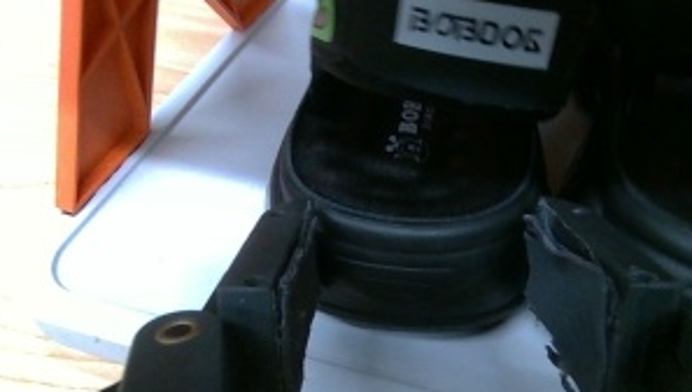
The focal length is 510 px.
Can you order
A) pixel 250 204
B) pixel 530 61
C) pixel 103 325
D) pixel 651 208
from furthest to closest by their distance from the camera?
pixel 250 204 > pixel 103 325 > pixel 651 208 > pixel 530 61

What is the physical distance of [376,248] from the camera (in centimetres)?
10.3

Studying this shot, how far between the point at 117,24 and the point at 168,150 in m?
0.041

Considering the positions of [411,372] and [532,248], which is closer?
[532,248]

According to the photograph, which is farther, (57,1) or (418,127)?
(57,1)

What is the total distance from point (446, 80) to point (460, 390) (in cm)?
6.8

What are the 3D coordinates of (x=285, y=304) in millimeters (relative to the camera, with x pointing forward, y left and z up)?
(70, 8, -15)

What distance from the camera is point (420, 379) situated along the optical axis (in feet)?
0.374

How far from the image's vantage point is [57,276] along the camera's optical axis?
140 mm

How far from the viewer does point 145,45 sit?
165mm

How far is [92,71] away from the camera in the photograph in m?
0.146

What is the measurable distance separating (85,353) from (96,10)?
0.092 metres

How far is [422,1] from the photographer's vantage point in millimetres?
85

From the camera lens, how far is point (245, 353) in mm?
70

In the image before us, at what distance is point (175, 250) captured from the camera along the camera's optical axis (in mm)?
144

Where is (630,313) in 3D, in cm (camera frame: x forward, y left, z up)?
(6.5, -3.8, -1.6)

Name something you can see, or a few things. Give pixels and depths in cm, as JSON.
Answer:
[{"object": "black sandal", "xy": [415, 236], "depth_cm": 10.9}]

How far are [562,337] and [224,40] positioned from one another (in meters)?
0.188
